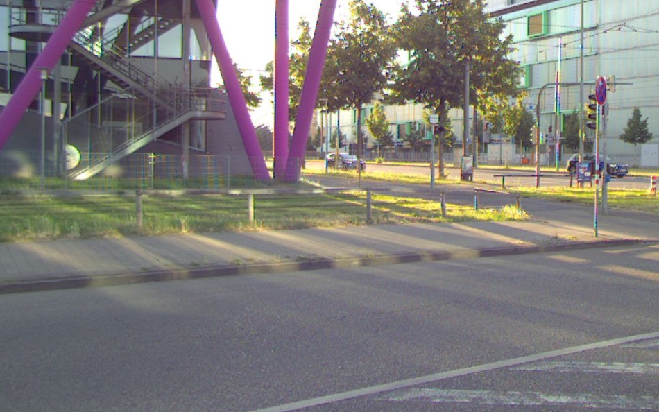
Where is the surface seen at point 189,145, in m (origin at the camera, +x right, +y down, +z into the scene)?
(-7.25, -3.11, 36.74)

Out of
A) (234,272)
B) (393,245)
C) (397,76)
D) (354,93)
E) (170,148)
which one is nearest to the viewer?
(234,272)

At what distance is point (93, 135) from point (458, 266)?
79.2 feet

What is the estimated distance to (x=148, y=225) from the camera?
513 inches

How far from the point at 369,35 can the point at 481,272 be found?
40.6 metres

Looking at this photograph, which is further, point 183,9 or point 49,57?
point 183,9

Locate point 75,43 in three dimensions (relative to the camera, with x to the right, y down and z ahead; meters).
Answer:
(-11.19, -7.00, 31.45)

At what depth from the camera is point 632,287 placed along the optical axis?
802cm

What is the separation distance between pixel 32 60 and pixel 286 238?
2092 centimetres

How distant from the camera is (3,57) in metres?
34.7

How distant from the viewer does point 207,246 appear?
10.9 meters

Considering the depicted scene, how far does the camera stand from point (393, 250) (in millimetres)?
10972

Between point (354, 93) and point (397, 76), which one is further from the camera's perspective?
point (354, 93)

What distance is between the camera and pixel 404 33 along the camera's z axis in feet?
121

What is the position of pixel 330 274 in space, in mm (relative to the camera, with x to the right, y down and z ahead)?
(39, 868, 9230)

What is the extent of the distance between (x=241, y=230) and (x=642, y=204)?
13.5 m

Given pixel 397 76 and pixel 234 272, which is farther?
pixel 397 76

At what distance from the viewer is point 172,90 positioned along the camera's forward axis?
1249 inches

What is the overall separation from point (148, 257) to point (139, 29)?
3485 centimetres

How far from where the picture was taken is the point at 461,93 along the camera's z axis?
3602 cm

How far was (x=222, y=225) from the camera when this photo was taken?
13.4 m

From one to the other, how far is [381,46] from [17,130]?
2354cm

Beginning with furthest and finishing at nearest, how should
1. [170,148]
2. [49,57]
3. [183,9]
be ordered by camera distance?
[170,148] > [183,9] > [49,57]
